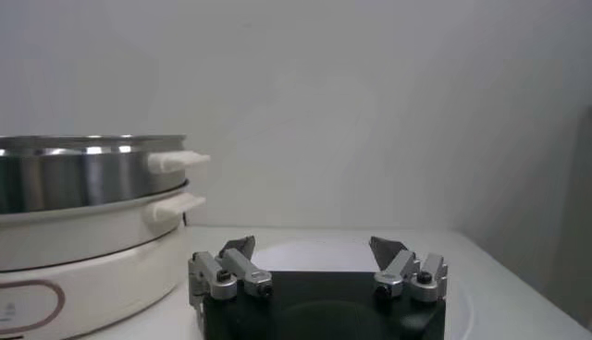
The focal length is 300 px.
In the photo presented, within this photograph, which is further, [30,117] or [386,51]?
[30,117]

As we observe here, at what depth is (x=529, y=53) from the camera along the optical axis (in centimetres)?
62.8

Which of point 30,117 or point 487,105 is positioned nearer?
point 487,105

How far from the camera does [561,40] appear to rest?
620 mm

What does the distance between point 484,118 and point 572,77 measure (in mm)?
188

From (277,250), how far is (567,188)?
659 millimetres

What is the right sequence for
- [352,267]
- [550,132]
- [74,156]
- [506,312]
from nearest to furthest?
[74,156]
[506,312]
[352,267]
[550,132]

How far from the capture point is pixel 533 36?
2.043 feet

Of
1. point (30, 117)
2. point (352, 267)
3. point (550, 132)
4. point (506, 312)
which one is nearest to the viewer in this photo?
point (506, 312)

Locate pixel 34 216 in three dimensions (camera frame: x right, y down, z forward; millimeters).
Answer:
(-256, 44, 290)

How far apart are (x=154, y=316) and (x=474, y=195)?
67.1cm

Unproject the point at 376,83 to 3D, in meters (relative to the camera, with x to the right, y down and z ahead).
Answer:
(0.170, -0.193, 0.664)

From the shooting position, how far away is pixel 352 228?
2.358 feet

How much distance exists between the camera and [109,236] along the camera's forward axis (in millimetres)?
333

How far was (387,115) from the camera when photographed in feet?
2.21

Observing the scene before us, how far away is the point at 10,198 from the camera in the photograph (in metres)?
0.28

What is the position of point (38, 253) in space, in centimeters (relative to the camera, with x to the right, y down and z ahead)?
(-26.0, 8.2, 29.9)

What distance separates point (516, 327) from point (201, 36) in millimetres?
759

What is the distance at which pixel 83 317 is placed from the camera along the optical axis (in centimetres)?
32.3

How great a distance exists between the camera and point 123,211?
0.34 metres

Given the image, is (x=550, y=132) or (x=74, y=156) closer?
(x=74, y=156)

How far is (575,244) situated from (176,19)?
41.14 inches

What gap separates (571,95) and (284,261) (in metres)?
0.69
